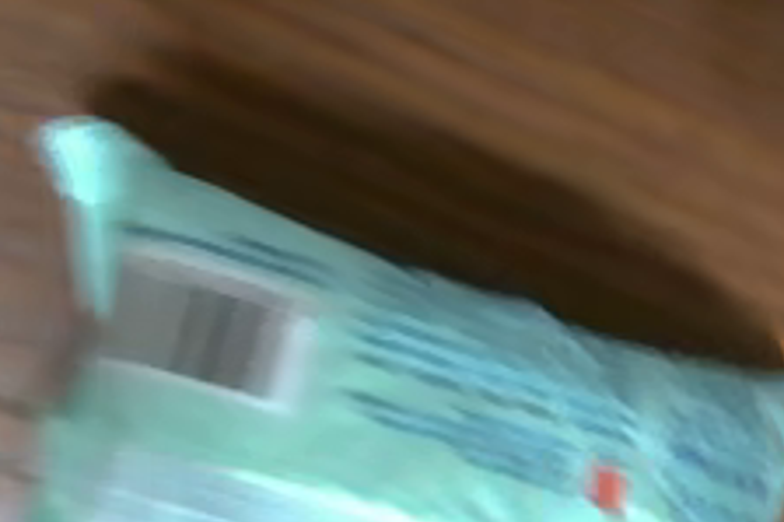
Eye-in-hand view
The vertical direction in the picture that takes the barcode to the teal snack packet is down.
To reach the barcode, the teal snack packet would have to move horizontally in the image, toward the left.
